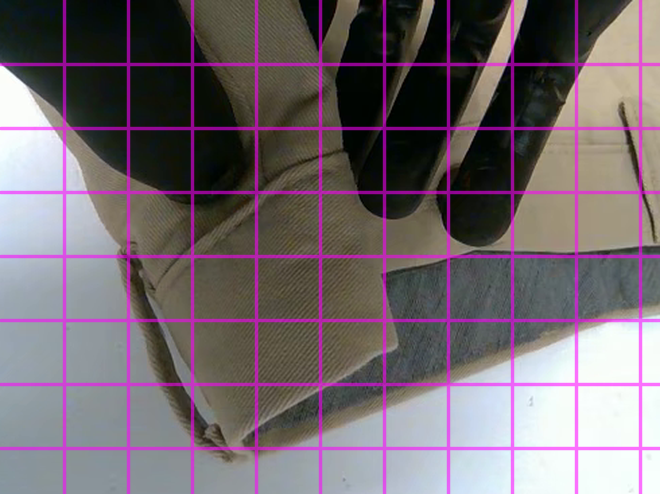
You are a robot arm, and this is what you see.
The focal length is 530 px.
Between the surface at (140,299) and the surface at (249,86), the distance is 0.061 m.
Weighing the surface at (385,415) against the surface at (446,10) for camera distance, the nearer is the surface at (446,10).
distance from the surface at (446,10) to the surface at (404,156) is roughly 0.042 m
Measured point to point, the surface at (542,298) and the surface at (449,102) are 0.090 m apart.
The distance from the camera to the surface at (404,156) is 0.123 m.
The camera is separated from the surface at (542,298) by 0.184 m.
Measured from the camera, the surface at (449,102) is 0.125 m away.
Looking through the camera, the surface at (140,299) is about 0.132 m away.
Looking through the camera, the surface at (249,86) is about 0.107 m away.
